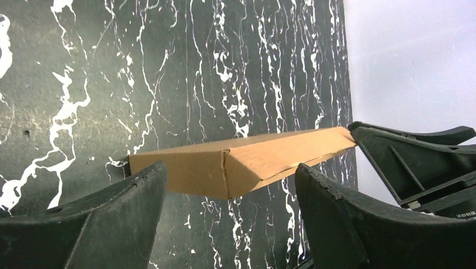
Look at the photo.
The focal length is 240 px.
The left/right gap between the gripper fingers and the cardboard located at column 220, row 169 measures 0.5 cm to the left.
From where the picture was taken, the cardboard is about 14.7 cm away.
